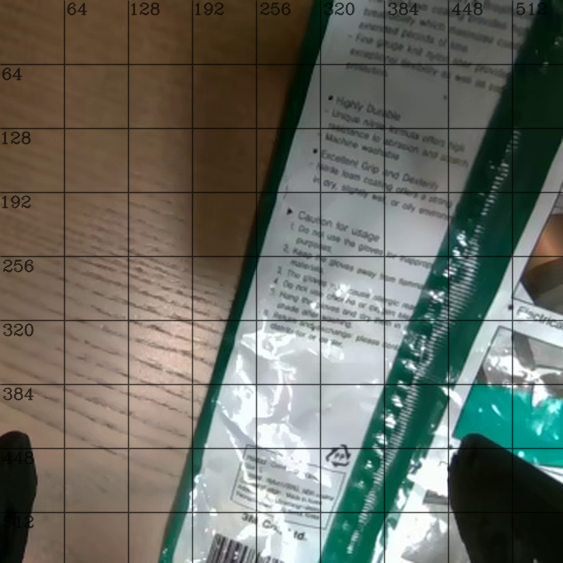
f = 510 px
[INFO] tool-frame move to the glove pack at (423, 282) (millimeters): right: 55 / up: 7 / forward: 63
